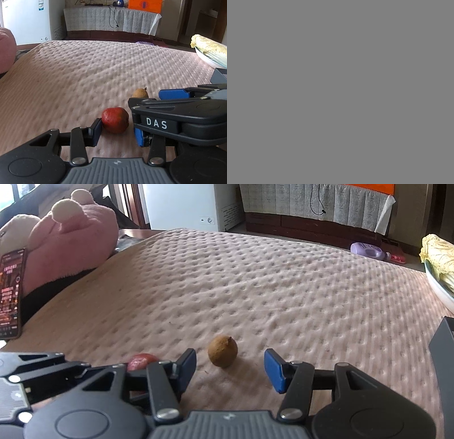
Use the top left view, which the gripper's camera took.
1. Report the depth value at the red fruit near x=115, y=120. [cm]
approximately 14.2 cm
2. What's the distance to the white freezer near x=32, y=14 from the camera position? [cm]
approximately 117.2 cm
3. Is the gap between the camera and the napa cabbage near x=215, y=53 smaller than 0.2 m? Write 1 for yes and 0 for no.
0
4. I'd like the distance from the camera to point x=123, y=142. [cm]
approximately 15.4 cm
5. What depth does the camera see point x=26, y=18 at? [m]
approximately 1.192 m
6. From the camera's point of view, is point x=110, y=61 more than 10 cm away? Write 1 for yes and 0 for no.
1
